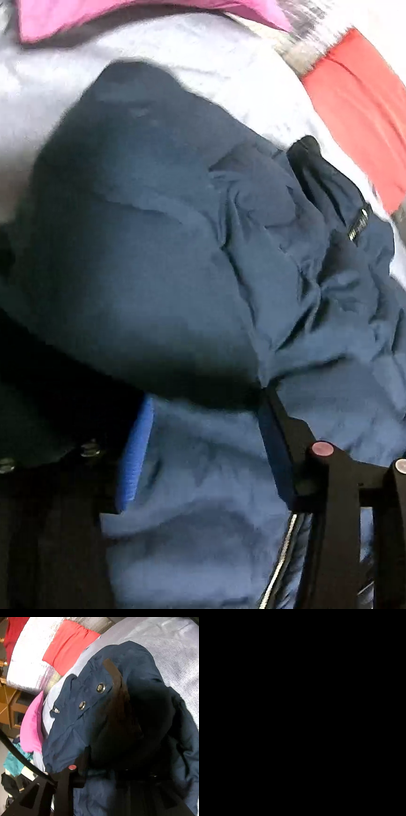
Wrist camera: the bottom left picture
### Depth reading at point (109, 692)?
4.2 inches

### Depth estimate for the jacket @ (73, 724), please.
6.0 inches

### What's the camera-distance offset of point (37, 669) beyond point (168, 742)?
22.7 inches

### Which is more close to camera, point (43, 668) or point (172, 752)?
point (172, 752)

### Does point (150, 702) lie beyond 5 inches of the camera?
nope

